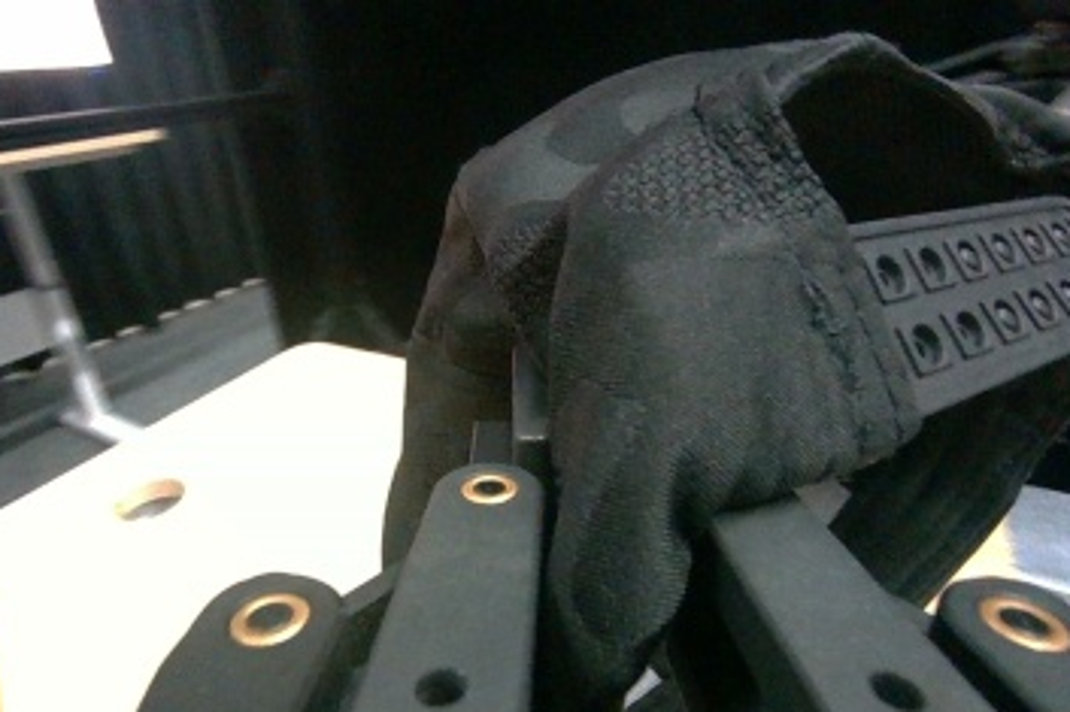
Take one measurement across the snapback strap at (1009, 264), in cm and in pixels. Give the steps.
Real span ≈ 2.5 cm
Edge pixels: (987, 206), (1048, 361)
Span in the image = √((1048 - 987)² + (361 - 206)²) = 167 px
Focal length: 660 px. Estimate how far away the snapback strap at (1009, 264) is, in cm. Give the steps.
Depth = focal length × real span / span in the image = 660 × 2.5 / 167 = 9.9 cm
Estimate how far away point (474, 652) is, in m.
0.053
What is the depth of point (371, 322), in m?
1.633
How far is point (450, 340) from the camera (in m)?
0.117
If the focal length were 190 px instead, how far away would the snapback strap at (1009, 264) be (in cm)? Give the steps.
Depth = focal length × real span / span in the image = 190 × 2.5 / 167 = 2.8 cm
